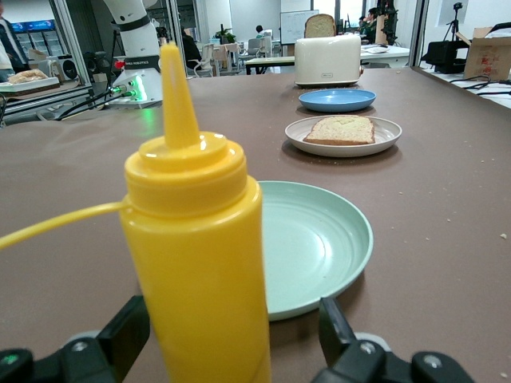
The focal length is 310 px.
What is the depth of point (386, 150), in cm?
51.0
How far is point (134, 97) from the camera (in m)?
1.019
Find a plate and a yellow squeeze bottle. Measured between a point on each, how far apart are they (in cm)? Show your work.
Plate: at (316, 233), depth ~ 30.4 cm
Yellow squeeze bottle: at (190, 219), depth ~ 8.6 cm
Difference in the image plane ~ 8.3 cm
Depth difference = 30.4 - 8.6 = 21.8 cm
Straight-line distance = sqrt(difference in the image plane**2 + depth difference**2) = sqrt(8.3**2 + 21.8**2) = 23.3 cm
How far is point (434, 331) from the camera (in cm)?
20.3
